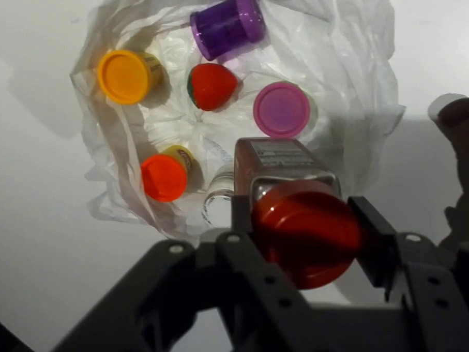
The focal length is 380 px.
Tell me the width of the purple-lidded cup at (228, 26) in the real world. Measure in centimeters. Roughly is fine. Answer: From the image, the width of the purple-lidded cup at (228, 26) is estimated at 4 centimeters.
The purple-lidded cup at (228, 26) is how far from the camera? Measure in centimeters. Roughly is fine. Answer: The distance from the camera to the purple-lidded cup at (228, 26) comes out to 34 centimeters.
Along whichever side is longest, how long is the purple-lidded cup at (228, 26)? Measure in centimeters. Roughly is fine. Answer: Based on the photo, the length of the purple-lidded cup at (228, 26) is estimated at 6 centimeters.
